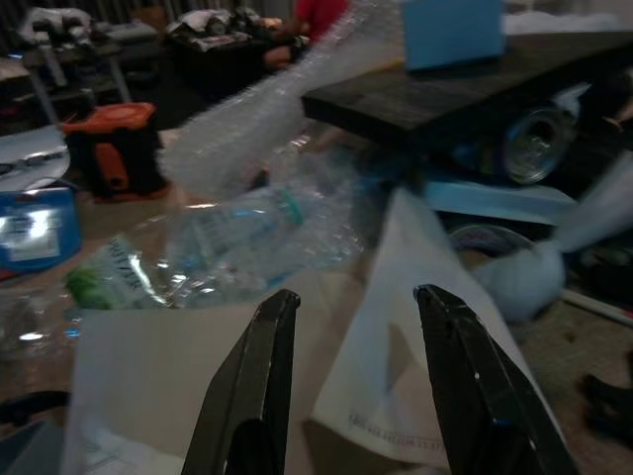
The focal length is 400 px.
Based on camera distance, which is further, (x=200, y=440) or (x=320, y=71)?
(x=320, y=71)

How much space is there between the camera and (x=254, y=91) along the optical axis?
1.000 feet

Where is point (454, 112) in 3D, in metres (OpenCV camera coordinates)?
(0.074, -0.070, 0.224)

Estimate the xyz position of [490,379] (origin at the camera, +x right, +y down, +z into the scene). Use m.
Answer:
(0.030, 0.025, 0.072)

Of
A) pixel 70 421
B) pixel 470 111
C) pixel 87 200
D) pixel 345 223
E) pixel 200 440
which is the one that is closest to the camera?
pixel 200 440

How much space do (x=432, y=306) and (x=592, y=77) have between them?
255 millimetres

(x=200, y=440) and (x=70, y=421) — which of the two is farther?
(x=70, y=421)

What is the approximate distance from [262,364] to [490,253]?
0.246 meters

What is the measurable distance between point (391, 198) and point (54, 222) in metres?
0.288

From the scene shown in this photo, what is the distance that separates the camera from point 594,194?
0.266 m

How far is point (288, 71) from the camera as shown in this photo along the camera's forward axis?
0.316 metres

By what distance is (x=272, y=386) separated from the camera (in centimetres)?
7.5

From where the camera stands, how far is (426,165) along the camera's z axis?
11.54 inches

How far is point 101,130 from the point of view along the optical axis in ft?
1.243

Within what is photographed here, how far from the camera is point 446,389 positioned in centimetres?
8.8

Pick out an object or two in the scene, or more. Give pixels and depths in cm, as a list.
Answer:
- crushed plastic bottle [227, 242]: 29.3 cm

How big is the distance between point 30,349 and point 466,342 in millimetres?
269

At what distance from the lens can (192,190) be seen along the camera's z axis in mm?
300
